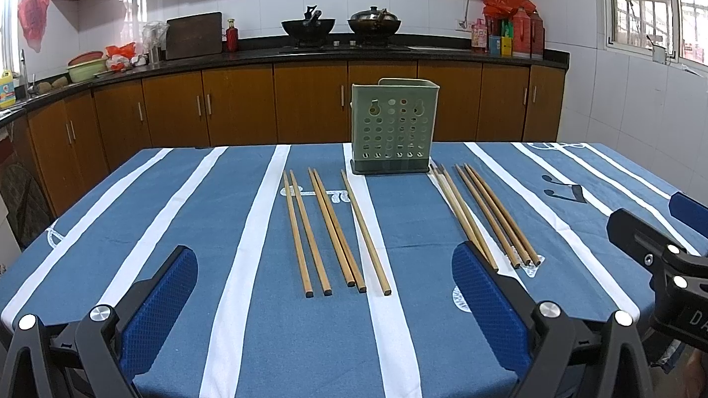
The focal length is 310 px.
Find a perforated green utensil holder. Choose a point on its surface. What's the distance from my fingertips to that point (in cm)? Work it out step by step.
Where the fingertips would meet: pixel (324, 238), depth ≈ 13.1 cm
Perforated green utensil holder: pixel (390, 129), depth ≈ 47.2 cm
Forward = object depth - fingertip depth = 47.2 - 13.1 = 34.1 cm
Right of the fingertips ≈ 10.2 cm
Down from the fingertips ≈ -8.0 cm
Straight-line distance = sqrt(forward^2 + right^2 + down^2) = sqrt(34.1^2 + 10.2^2 + (-8.0)^2) = 36.5 cm
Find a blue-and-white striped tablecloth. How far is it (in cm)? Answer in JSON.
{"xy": [167, 234], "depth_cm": 34.0}
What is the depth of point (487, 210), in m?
0.368
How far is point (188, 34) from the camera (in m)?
1.873
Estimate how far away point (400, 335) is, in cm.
21.4
